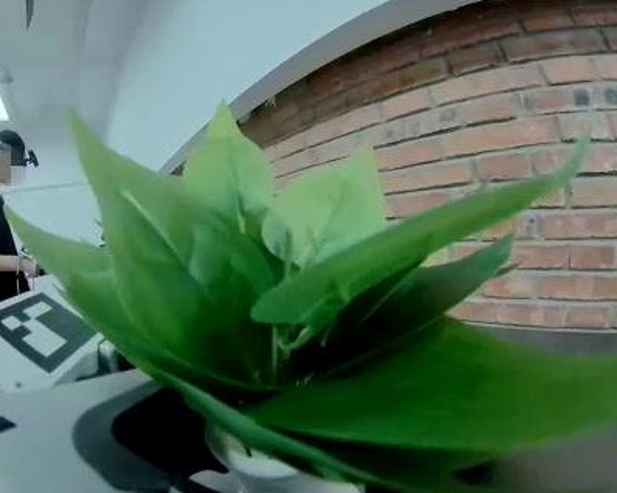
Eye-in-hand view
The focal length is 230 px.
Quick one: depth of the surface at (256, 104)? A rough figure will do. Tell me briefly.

71 centimeters, roughly.

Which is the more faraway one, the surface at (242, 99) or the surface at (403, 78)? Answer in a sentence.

The surface at (242, 99) lies farther out.

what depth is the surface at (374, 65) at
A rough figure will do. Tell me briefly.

Close to 51 centimeters.

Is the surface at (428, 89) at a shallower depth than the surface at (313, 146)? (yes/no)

yes

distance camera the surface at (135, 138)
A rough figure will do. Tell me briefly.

Estimated at 135 centimeters.

